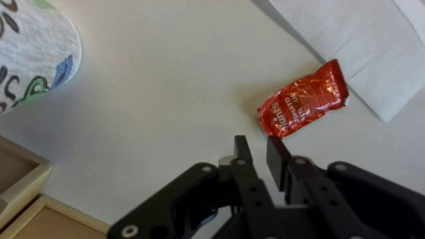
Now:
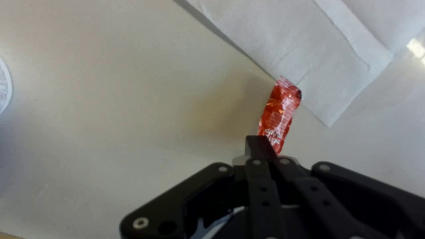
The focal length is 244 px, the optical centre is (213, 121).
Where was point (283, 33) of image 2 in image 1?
[345, 19]
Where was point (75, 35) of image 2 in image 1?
[141, 12]
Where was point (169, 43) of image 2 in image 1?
[228, 25]
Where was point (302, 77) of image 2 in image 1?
[361, 67]
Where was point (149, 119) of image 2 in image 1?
[201, 100]
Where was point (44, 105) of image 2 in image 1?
[106, 79]
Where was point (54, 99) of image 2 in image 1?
[115, 74]
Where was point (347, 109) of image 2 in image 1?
[408, 105]
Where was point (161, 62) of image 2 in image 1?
[219, 43]
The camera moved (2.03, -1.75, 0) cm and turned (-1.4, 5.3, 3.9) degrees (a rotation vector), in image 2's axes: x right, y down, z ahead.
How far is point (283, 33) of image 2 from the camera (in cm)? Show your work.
Match in image 1: (345, 19)
Lens distortion: small
With the camera's turn undone = (345, 19) rotated by (1.4, -5.3, -3.9) degrees = (311, 9)
Shift in x = 311 - 283 = 28 px
Pixels from centre = 311 - 213 = 98 px
Depth = (focal length · move right - pixels from centre · move ahead) / shift = (244 · 2.03 - 98 · 0) / 28 = (495.32 - 0) / 28 = 495.32 / 28 = 17.7 cm
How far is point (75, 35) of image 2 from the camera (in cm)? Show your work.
Match in image 1: (141, 12)
Lens distortion: small
With the camera's turn undone = (141, 12) rotated by (1.4, -5.3, -3.9) degrees = (107, 7)
Shift in x = 107 - 75 = 32 px
Pixels from centre = 107 - 213 = -106 px
Depth = (focal length · move right - pixels from centre · move ahead) / shift = (244 · 2.03 - (-106) · 0) / 32 = (495.32 - 0) / 32 = 495.32 / 32 = 15.5 cm
